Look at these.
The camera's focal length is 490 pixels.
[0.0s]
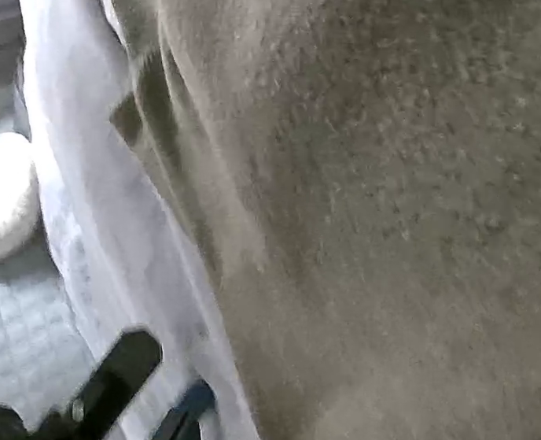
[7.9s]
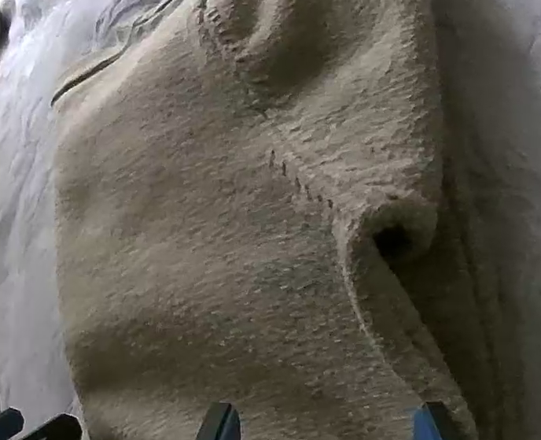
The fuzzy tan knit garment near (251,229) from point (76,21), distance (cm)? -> 31.5 cm
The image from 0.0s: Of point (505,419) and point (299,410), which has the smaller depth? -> point (505,419)
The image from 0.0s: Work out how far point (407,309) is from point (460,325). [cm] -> 1.6 cm
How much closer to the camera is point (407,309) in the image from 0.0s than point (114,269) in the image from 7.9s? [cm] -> 9.4 cm
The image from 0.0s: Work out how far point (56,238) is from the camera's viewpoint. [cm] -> 106.5 cm
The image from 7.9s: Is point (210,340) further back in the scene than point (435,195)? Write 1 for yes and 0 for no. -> 1
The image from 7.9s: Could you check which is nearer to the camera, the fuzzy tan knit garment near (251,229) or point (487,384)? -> point (487,384)
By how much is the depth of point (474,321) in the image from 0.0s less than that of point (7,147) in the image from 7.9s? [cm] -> 34.9 cm
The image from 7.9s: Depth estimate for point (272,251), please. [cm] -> 14.9 cm
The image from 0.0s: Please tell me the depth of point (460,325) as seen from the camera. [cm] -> 8.8 cm
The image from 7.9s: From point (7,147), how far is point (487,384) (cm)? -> 47.0 cm
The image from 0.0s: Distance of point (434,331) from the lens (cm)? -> 9.5 cm
